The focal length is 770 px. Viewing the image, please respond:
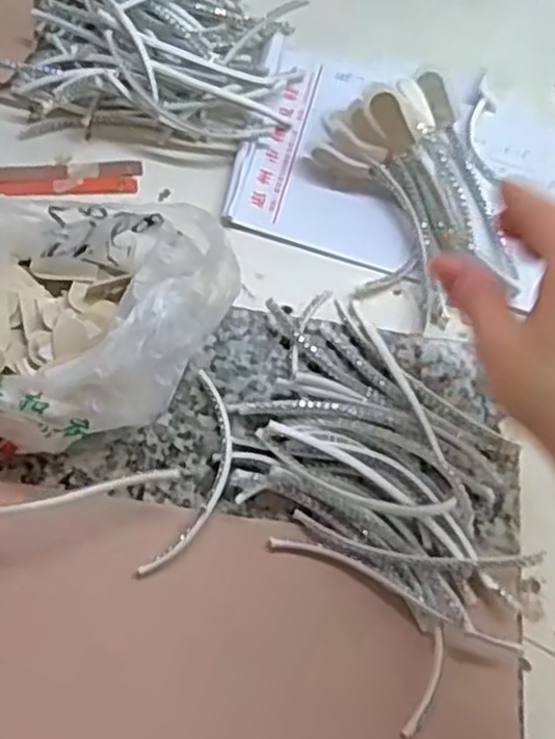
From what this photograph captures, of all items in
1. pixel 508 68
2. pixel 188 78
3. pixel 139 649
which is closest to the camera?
pixel 139 649

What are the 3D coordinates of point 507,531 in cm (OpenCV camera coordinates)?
(12.0, 8.7, 44.1)

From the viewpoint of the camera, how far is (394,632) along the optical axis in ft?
1.33

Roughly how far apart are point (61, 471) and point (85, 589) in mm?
63

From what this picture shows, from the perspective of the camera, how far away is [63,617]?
387 mm

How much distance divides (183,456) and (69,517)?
2.73 inches

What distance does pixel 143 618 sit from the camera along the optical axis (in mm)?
394

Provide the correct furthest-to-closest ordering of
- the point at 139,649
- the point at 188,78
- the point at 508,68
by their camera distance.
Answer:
the point at 508,68 → the point at 188,78 → the point at 139,649

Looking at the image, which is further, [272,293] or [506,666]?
[272,293]

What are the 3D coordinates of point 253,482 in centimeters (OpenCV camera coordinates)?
(-1.5, 6.0, 40.8)

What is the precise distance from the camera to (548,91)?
0.58 metres

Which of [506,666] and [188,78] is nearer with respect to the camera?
[506,666]

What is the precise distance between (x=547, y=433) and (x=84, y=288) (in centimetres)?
23.5

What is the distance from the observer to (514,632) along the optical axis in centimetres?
42.0

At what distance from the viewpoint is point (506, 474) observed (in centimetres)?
45.1

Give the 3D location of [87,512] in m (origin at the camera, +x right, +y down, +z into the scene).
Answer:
(-0.100, 0.075, 0.392)

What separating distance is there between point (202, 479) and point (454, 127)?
0.30 m

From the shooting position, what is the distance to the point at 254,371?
44.3 cm

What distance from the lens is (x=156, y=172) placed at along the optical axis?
1.644 feet

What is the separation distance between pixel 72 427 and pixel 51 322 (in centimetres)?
6.3

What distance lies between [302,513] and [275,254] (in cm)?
17.0

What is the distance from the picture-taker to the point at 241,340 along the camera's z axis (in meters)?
0.45

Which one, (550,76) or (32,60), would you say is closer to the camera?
(32,60)
